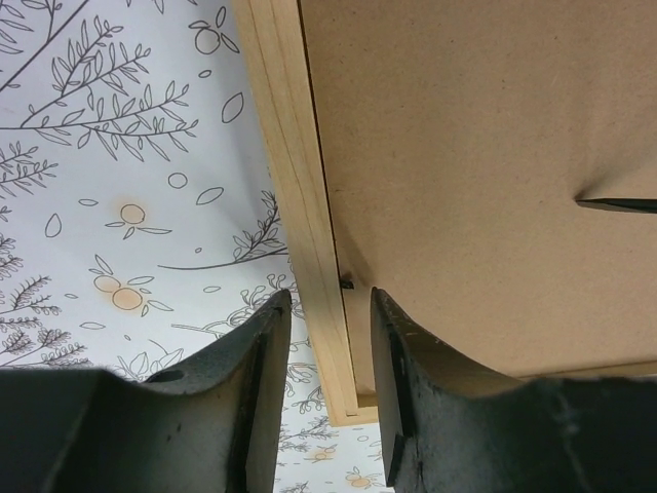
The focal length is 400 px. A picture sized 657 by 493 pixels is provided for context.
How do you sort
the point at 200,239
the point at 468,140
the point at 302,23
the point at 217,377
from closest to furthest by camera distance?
the point at 217,377, the point at 302,23, the point at 468,140, the point at 200,239

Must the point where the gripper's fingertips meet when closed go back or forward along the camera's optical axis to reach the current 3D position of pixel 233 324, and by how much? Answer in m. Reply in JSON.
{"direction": "forward", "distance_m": 0.026}

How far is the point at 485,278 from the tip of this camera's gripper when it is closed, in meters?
0.06

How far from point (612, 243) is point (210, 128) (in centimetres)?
14.9

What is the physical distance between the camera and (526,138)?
122mm

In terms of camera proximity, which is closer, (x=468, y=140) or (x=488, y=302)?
(x=468, y=140)

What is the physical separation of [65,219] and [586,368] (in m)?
0.23

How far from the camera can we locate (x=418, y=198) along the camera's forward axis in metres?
0.13

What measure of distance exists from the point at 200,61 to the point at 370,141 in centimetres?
5.3

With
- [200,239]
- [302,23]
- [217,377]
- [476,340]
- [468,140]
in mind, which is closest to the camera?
[217,377]

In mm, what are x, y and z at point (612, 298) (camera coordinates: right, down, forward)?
(116, 21, 166)

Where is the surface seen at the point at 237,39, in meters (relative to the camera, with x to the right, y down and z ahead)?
(-0.027, -0.057, 0.110)

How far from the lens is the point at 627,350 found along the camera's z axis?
18.7 centimetres

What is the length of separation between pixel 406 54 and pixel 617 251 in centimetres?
11.2

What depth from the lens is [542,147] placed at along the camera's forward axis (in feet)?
0.41

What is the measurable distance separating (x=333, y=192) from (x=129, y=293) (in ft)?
0.31

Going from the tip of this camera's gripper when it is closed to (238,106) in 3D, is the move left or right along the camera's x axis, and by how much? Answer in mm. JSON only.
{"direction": "left", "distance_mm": 27}

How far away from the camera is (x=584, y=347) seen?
0.18m

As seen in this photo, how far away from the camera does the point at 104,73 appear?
0.11 m

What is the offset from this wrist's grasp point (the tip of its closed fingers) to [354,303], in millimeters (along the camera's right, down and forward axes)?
(10, 3, 11)

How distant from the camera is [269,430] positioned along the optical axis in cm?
9.5

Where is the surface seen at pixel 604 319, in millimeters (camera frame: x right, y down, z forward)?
(117, 31, 173)

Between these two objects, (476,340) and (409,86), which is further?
(476,340)

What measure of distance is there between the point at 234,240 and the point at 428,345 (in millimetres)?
86

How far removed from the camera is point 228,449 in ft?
0.21

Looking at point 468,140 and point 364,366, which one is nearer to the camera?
point 468,140

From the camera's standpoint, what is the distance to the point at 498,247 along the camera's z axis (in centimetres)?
14.7
